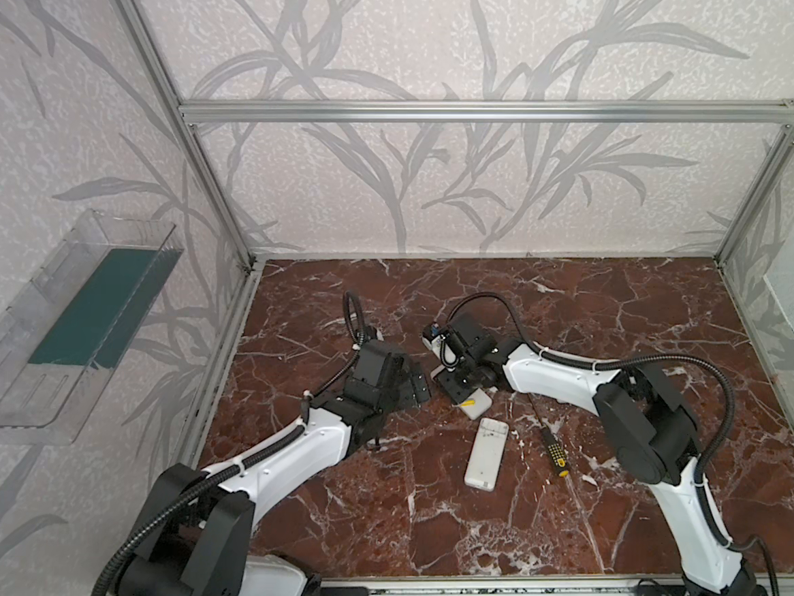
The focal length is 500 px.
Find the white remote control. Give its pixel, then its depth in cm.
(488, 451), 91.9 cm
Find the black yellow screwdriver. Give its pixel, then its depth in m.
(559, 457), 0.895 m
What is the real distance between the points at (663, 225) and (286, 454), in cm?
104.0
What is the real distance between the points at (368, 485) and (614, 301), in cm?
67.4
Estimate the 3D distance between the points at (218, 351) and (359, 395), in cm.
60.2
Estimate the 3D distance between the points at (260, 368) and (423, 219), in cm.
50.0
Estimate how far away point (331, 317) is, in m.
1.14
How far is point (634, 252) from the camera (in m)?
1.30
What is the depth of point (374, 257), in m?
1.26
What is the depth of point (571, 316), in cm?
114.0
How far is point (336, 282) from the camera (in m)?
1.20
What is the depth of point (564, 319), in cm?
113.6
